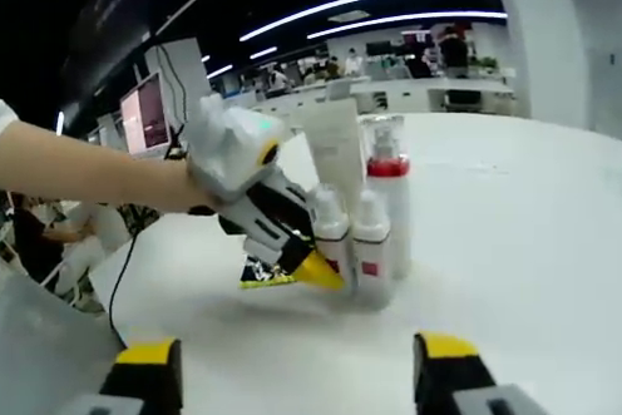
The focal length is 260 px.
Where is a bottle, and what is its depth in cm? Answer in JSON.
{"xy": [370, 223], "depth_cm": 20.2}
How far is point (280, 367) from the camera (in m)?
0.211
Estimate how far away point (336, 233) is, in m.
0.218
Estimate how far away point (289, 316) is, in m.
0.263
